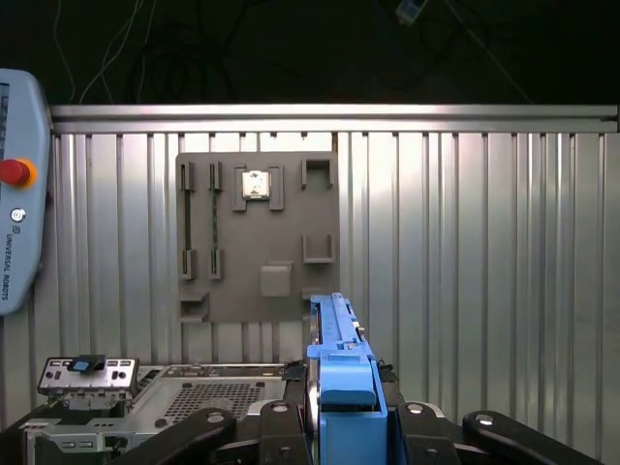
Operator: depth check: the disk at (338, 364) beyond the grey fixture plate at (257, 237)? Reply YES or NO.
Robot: NO
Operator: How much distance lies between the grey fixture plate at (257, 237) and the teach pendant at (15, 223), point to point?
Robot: About 28.9 centimeters.
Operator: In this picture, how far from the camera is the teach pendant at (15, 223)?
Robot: It's about 45.4 centimeters away.
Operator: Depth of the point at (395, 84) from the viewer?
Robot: 132.9 centimeters.
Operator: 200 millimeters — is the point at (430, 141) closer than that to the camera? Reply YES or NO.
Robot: NO
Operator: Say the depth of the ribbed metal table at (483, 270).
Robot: Somewhere near 50.7 centimeters.
